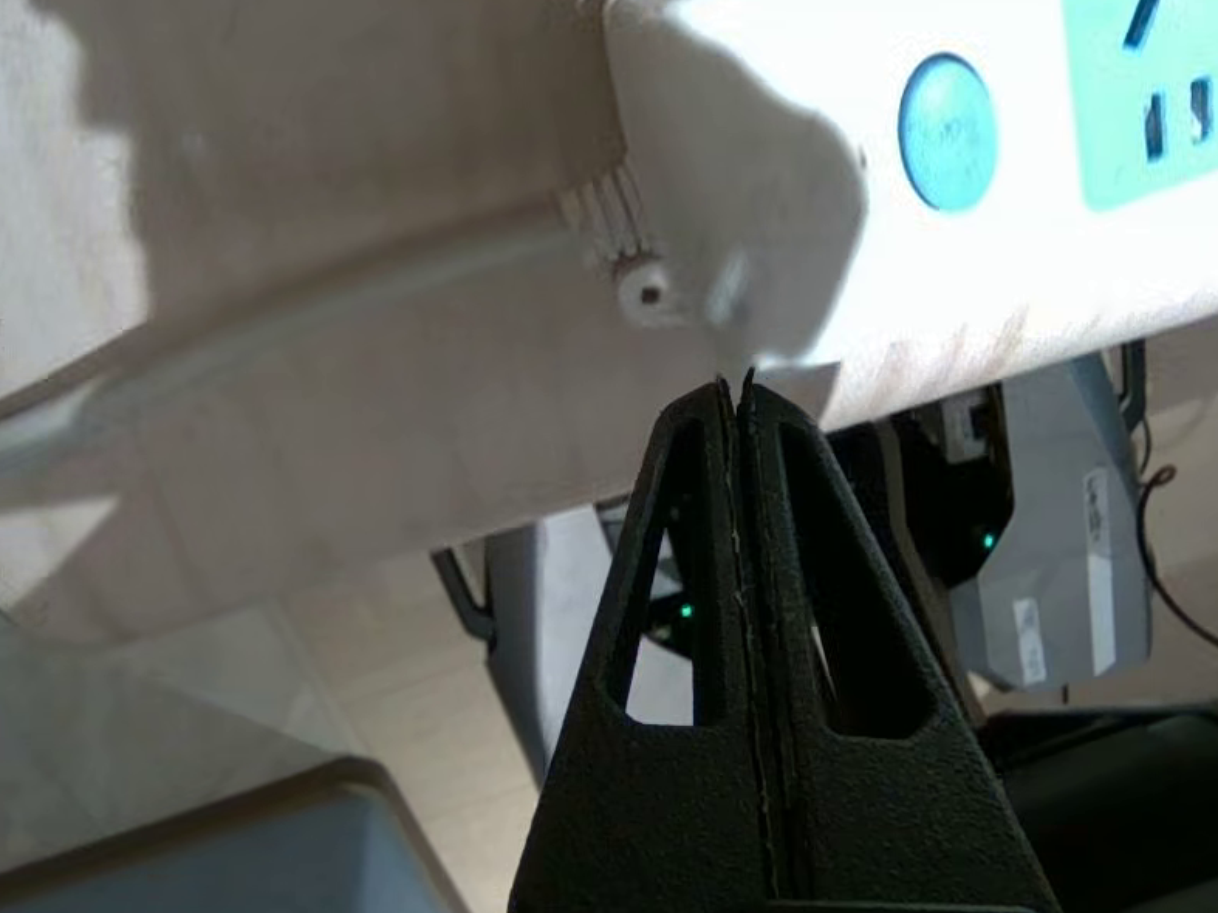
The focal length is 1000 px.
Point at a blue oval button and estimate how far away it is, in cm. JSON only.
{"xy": [947, 144], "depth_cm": 12.8}
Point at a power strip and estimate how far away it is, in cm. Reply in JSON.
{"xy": [1051, 113], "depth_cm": 12.8}
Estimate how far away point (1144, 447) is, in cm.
106.5
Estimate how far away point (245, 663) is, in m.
1.037
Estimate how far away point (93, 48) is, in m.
0.130
